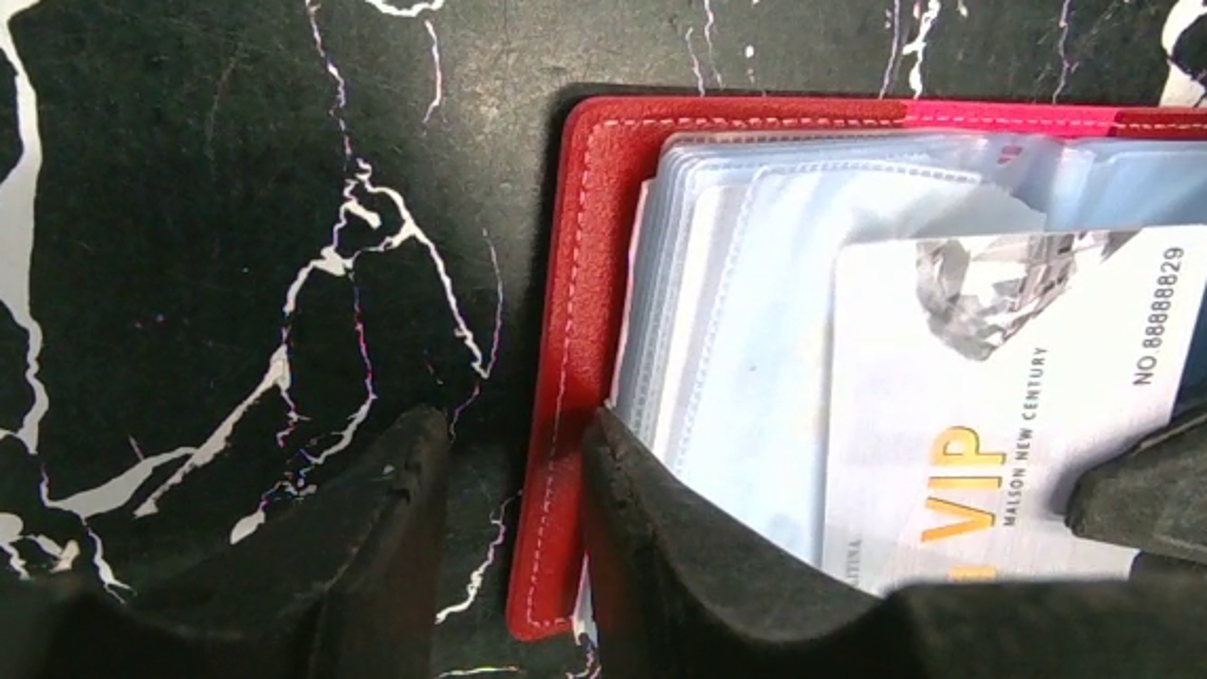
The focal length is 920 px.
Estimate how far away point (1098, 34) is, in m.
0.152
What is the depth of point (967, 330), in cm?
14.5
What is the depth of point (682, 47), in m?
0.132
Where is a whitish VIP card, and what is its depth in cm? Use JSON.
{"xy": [1009, 336], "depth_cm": 14.5}
